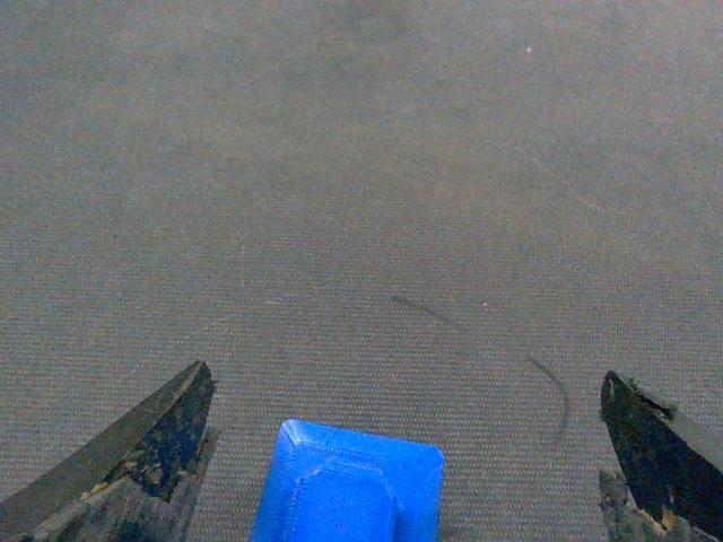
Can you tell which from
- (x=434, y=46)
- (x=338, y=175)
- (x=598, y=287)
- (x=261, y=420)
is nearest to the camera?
(x=261, y=420)

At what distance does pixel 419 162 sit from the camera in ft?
0.934

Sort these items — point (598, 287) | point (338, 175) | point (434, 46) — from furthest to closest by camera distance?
point (434, 46)
point (338, 175)
point (598, 287)

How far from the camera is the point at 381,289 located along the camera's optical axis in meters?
0.230

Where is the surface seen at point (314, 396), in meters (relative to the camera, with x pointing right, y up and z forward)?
(-0.025, -0.050, 0.199)

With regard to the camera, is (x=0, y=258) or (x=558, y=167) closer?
(x=0, y=258)

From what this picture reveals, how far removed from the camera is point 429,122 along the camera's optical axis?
30.8 cm

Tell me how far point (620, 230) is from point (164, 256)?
25.0 centimetres

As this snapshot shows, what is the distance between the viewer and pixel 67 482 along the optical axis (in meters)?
0.065

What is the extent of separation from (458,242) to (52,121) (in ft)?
0.916

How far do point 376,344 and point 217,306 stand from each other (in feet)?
0.264

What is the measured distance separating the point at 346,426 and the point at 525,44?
340 mm

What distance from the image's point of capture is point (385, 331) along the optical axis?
21.8 centimetres

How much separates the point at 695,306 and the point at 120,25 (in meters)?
0.458

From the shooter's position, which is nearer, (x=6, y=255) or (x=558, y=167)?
(x=6, y=255)

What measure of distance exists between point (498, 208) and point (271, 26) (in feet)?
0.847

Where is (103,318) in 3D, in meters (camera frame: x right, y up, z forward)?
(-0.129, -0.018, 0.219)

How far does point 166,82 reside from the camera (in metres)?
0.331

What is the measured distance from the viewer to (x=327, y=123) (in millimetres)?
305

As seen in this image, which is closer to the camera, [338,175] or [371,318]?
[371,318]

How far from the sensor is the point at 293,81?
0.333 metres

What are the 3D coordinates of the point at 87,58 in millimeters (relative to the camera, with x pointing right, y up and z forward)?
(-217, 172, 347)

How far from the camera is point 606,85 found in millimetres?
339
